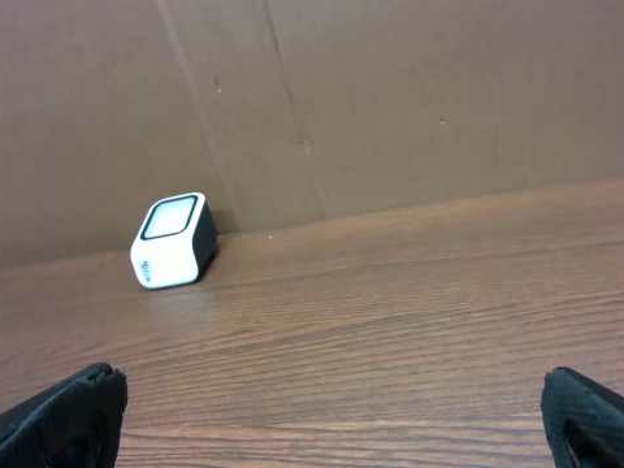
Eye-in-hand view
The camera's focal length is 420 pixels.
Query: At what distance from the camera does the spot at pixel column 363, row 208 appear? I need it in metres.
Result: 0.637
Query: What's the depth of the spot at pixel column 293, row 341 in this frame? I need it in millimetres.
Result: 408
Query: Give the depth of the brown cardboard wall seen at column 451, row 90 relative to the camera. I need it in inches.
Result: 21.0
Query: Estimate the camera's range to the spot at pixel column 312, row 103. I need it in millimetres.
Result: 584
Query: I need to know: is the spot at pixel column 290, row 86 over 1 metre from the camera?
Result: No.
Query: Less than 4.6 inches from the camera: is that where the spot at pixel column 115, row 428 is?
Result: Yes.
